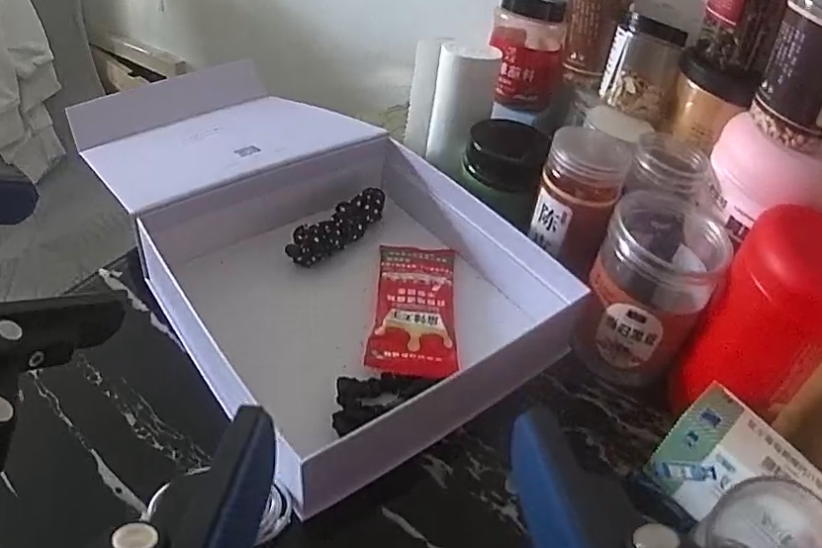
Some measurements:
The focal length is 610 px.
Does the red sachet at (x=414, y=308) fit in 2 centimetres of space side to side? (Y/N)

N.

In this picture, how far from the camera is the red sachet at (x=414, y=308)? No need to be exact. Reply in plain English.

Along the camera's viewing axis, the red sachet at (x=414, y=308) is 0.42 metres out.

